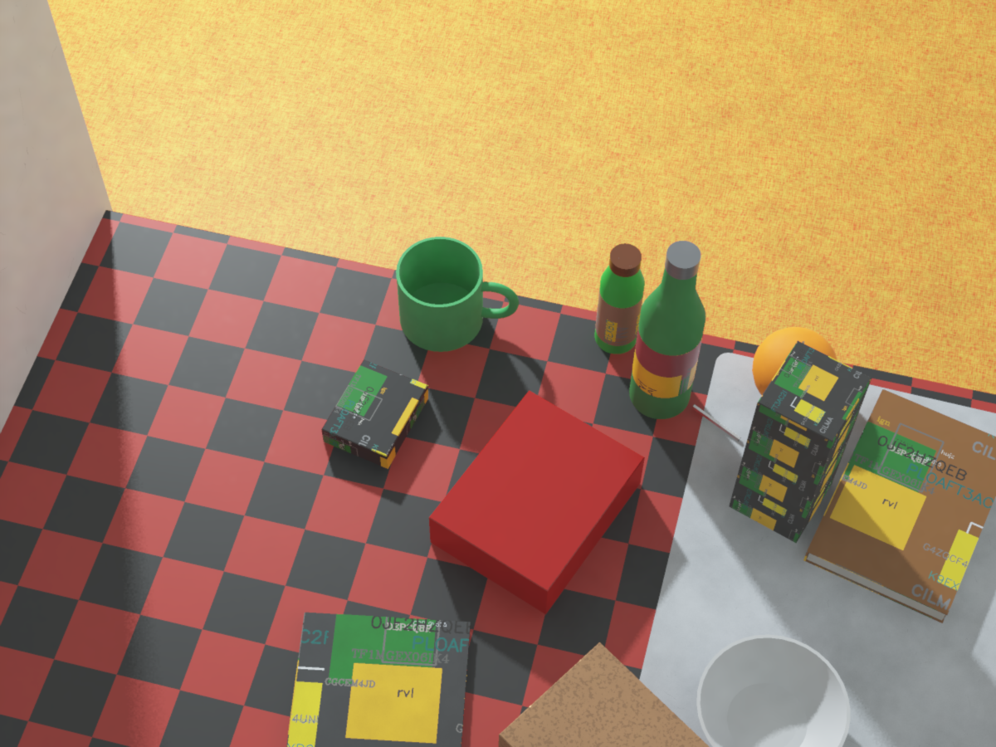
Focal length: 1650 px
So how far is the box located at (375, 413) from the surface at (387, 258)? Roughly is fine. Reply in plain English. -> The vector from the box located at (375, 413) to the surface at (387, 258) has a length of 1.0 m.
Looking at this photo, what's the depth of the surface at (973, 264)? Roughly is fine. Reply in plain English. -> As far as I can tell, the surface at (973, 264) is 2.6 m from the camera.
If you stretched a string from the surface at (475, 267) straight to the book located at (909, 506), how long would it be? Roughly is fine. Reply in plain English. -> From the surface at (475, 267) to the book located at (909, 506) it is 0.5 m.
Quick one: depth of the book located at (909, 506)? Roughly is fine. Reply in plain English. -> The camera is separated from the book located at (909, 506) by 1.5 m.
The surface at (524, 605) to the surface at (366, 745), how far? Roughly is fine. Reply in plain English. -> Measured in 3D, the distance from the surface at (524, 605) to the surface at (366, 745) is 0.2 m.
Verify: the surface at (387, 258) has smaller depth from the camera than the surface at (524, 605). (yes/no) -> no
